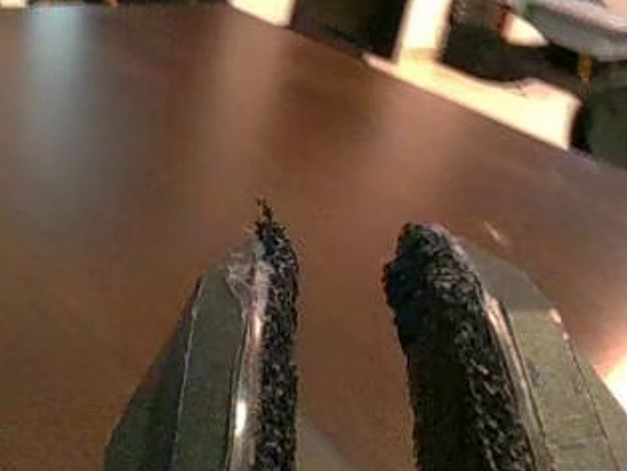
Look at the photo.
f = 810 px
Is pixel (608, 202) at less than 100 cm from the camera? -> yep
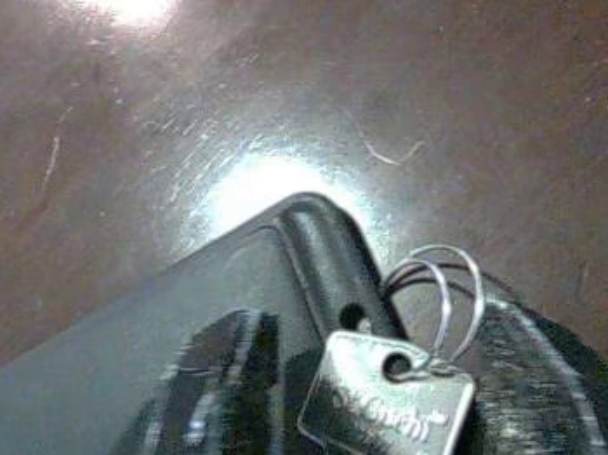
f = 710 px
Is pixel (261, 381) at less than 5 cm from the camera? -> nope
